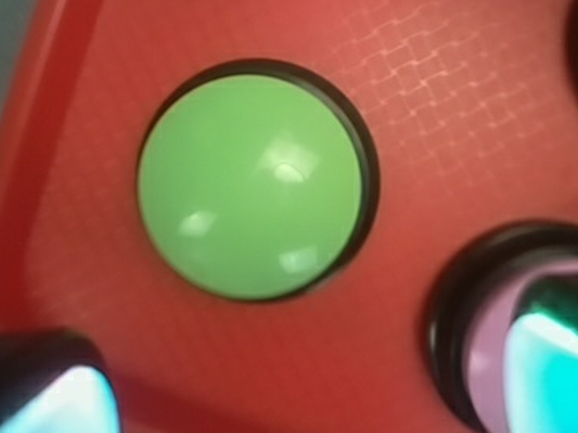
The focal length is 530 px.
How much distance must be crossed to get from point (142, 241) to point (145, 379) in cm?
5.4

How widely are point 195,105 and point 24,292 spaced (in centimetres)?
10.6

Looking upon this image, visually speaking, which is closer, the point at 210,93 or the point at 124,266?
the point at 210,93

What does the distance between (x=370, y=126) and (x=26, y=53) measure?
0.12 meters

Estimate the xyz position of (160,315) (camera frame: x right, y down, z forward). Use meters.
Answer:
(-0.049, 0.037, 0.203)

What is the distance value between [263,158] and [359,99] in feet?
0.16

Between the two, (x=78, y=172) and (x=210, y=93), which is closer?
(x=210, y=93)

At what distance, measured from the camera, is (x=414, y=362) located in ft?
0.65

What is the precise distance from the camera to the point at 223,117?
0.16 meters

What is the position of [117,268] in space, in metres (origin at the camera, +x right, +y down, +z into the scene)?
(-0.065, 0.020, 0.201)

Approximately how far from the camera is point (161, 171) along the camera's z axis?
0.16 m

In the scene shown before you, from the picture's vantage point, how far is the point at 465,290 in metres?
0.18

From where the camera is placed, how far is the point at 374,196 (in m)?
0.17

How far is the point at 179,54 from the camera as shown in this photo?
0.19 meters

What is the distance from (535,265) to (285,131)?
89 millimetres

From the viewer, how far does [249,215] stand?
16.2 centimetres

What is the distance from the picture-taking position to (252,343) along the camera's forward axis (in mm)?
202

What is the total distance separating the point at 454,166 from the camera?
7.38 inches

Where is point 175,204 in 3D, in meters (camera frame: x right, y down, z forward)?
(-0.035, -0.004, 0.164)

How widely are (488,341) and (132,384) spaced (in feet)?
0.43
